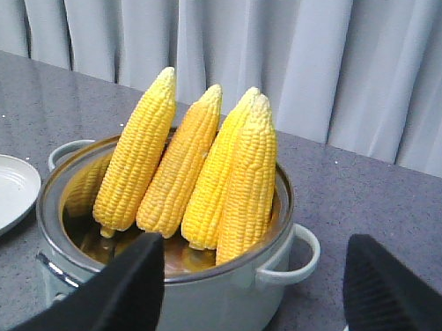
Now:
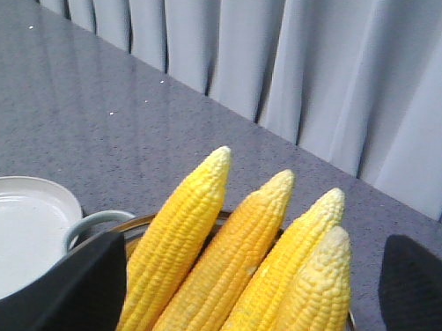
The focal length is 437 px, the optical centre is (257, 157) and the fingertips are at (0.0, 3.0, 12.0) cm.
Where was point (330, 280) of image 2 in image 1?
[262, 125]
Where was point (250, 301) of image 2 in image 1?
[209, 169]
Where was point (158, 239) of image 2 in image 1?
[132, 139]
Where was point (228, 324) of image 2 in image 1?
[196, 191]
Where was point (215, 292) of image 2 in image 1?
[182, 171]
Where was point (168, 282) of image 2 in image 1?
[145, 171]
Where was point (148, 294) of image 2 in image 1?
[131, 182]
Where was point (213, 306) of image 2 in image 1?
[182, 181]
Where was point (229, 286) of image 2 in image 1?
[191, 166]
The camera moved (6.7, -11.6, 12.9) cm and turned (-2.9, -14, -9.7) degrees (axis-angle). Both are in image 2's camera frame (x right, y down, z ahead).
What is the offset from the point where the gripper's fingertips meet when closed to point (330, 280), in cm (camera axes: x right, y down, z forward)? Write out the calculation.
Match in image 1: (262, 125)
Lens distortion: small
Without the rotation = (262, 125) rotated by (2.9, 14, 9.7) degrees = (379, 112)
Shift in y = 112 - 280 = -168 px
Pixels from centre = 112 - 157 = -45 px
Depth = (focal length * move down - pixels from centre * move ahead) / shift = (437 * (-11.6) - (-45) * 12.9) / (-168) = (-5069.2 - (-580.5)) / (-168) = -4488.7 / (-168) = 26.7 cm
Right of the camera = (x - centre x) * depth / focal length = (330 - 257) * 26.7 / 437 = 4.5 cm
Down from the camera = (y - centre y) * depth / focal length = (280 - 157) * 26.7 / 437 = 7.5 cm
Offset = (right, down, depth) - fingertips = (4.5, 7.5, 26.7) - (0.0, 3.0, 12.0) = (4.5, 4.5, 14.7) cm
If I closed now, would that point be between the fingertips? no
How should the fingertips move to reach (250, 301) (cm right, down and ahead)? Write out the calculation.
Match in image 1: (209, 169)
Lens distortion: small
Without the rotation = (209, 169) rotated by (2.9, 14, 9.7) degrees = (316, 148)
Shift in y = 148 - 301 = -153 px
Pixels from centre = 148 - 157 = -9 px
Depth = (focal length * move down - pixels from centre * move ahead) / shift = (437 * (-11.6) - (-9) * 12.9) / (-153) = (-5069.2 - (-116.1)) / (-153) = -4953.1 / (-153) = 32.4 cm
Right of the camera = (x - centre x) * depth / focal length = (250 - 257) * 32.4 / 437 = -0.5 cm
Down from the camera = (y - centre y) * depth / focal length = (301 - 157) * 32.4 / 437 = 10.7 cm
Offset = (right, down, depth) - fingertips = (-0.5, 10.7, 32.4) - (0.0, 3.0, 12.0) = (-0.5, 7.7, 20.4) cm
If I closed now, would that point be between the fingertips? no
